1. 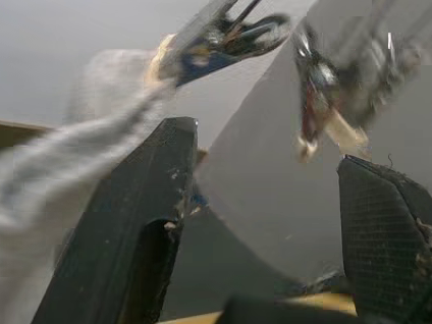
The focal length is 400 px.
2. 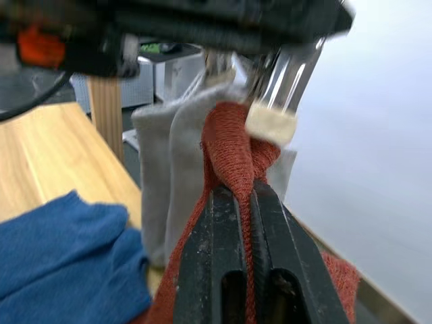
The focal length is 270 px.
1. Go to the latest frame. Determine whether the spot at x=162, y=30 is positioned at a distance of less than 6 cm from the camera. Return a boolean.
false
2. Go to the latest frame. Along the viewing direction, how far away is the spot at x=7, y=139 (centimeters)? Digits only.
36.4
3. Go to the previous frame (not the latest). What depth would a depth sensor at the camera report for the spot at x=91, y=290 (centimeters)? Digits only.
5.9
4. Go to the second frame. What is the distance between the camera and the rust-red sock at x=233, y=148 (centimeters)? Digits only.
8.8
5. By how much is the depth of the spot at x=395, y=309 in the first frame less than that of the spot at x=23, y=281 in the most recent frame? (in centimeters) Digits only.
14.5
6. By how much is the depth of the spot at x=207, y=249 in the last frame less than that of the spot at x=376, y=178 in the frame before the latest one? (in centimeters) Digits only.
2.3
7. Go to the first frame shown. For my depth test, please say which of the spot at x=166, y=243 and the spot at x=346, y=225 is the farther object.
spot at x=346, y=225
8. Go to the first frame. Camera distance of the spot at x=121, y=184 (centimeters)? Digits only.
7.2
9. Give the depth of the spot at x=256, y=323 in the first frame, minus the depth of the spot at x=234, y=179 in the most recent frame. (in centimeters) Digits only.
-3.6
